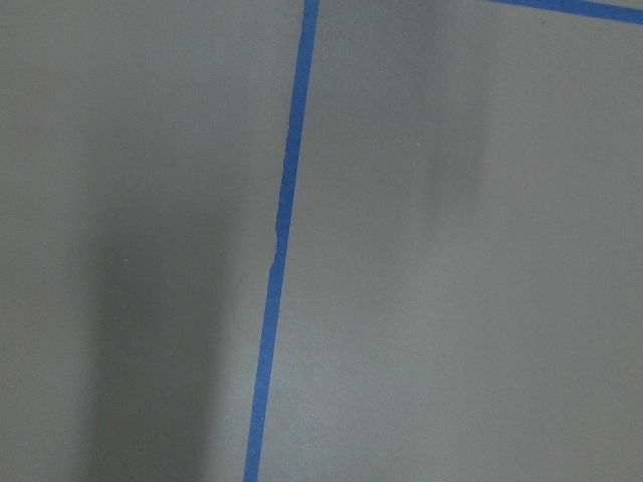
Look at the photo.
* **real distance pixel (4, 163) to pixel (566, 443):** 44.4 cm
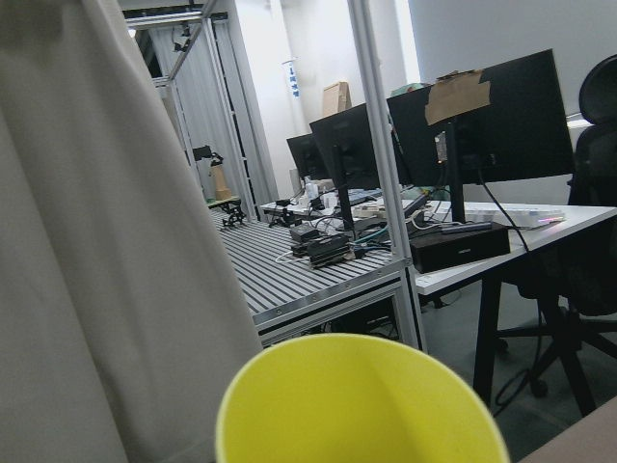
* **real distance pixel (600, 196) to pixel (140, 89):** 137.0 cm
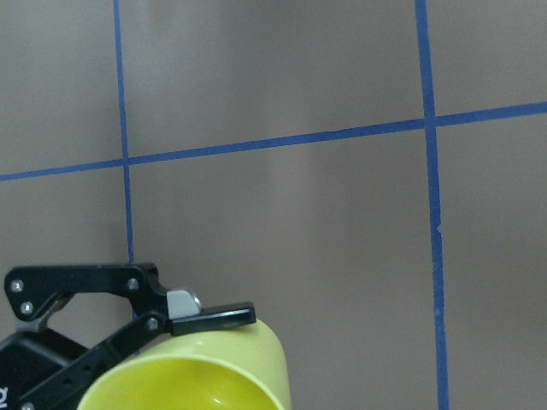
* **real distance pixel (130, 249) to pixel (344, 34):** 39.3 cm
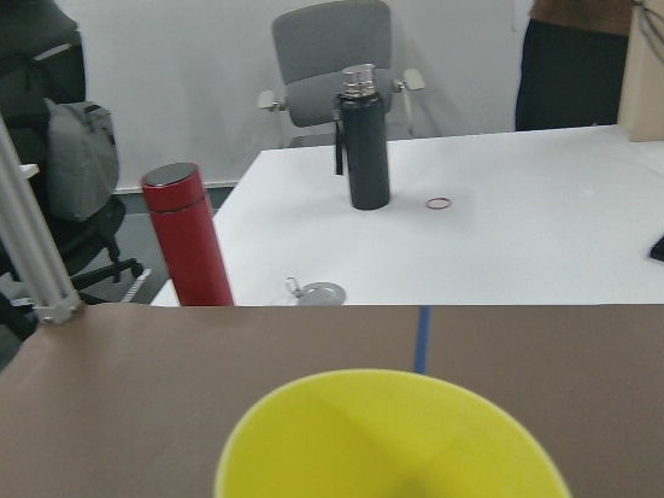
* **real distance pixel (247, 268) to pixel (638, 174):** 64.8 cm
